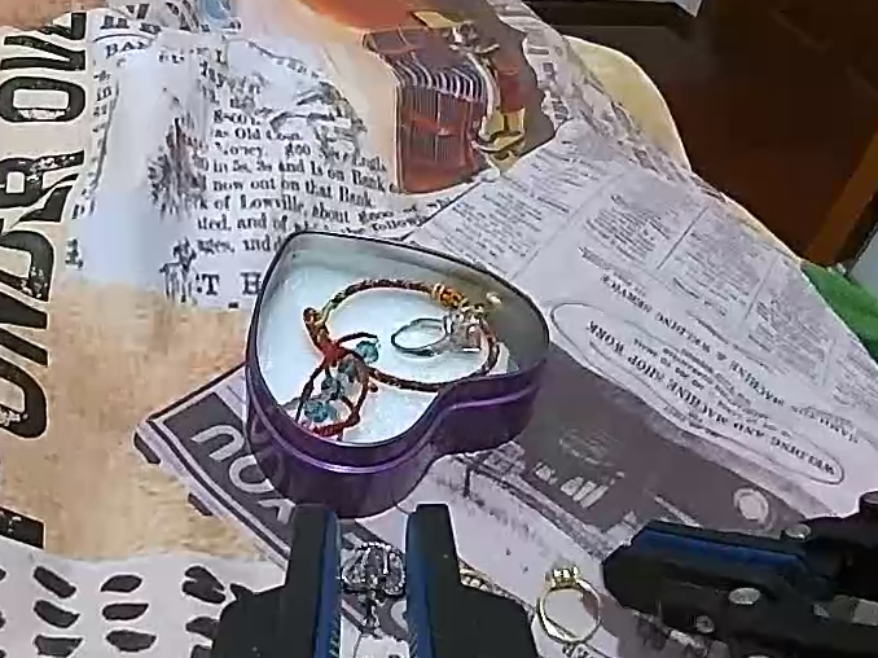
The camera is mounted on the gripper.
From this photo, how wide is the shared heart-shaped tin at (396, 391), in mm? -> 96
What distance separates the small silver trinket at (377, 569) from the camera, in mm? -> 225
